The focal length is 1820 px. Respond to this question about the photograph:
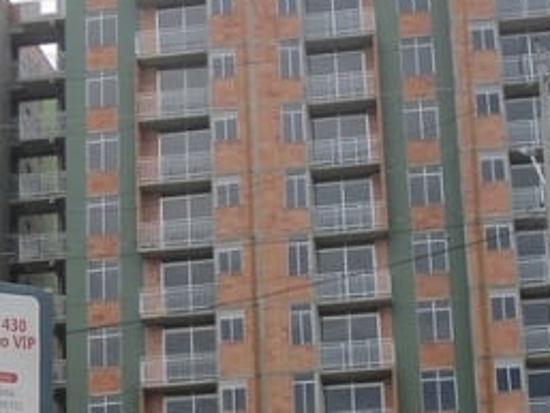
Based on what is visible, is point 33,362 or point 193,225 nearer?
point 33,362

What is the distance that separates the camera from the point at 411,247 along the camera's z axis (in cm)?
7348

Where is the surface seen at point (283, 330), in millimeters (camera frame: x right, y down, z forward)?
(331, 4888, 72106)

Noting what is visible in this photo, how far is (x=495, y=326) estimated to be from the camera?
71240 mm

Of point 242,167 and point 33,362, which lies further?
point 242,167

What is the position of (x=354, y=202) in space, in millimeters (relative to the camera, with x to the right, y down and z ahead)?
(3217, -176, 74859)

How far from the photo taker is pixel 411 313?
7275 centimetres

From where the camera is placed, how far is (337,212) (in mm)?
74557

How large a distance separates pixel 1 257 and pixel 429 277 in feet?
62.4

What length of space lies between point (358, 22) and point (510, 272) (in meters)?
12.4

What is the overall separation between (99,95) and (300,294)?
40.4ft

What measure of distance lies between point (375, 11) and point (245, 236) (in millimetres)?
11141

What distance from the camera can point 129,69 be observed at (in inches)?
3022

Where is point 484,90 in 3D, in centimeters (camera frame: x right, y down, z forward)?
(839, -464, 7404)

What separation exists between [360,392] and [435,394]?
295cm

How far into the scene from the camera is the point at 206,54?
76270 mm

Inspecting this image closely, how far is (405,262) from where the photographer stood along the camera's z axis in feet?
241

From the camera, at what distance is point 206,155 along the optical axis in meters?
75.4

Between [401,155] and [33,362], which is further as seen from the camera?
[401,155]

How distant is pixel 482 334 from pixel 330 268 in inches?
268

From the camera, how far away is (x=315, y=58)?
7688cm
